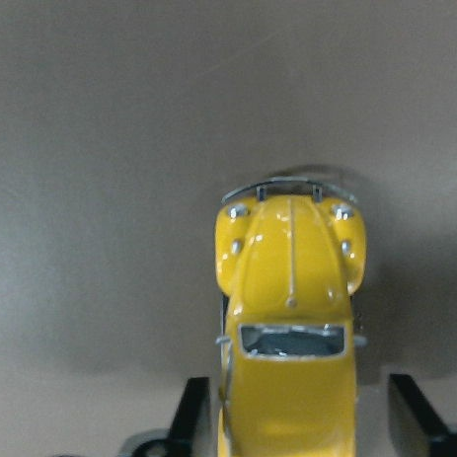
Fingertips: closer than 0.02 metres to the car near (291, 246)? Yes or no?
no
